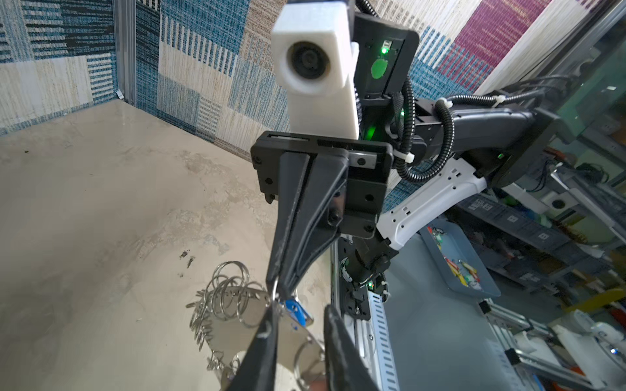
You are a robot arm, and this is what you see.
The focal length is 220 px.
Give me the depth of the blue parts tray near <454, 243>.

Approximately 86.2cm.

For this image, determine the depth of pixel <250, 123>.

It's roughly 70.9cm from the lens.

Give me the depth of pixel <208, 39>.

59.2cm, roughly.

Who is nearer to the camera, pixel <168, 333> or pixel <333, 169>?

The nearer one is pixel <333, 169>.

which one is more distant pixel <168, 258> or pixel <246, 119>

Pixel <246, 119> lies farther out.

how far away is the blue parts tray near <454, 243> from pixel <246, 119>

They're about 89.4cm apart.

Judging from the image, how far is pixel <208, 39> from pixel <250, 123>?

My estimate is 23.2cm.

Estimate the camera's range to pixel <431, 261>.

73.5cm, roughly.

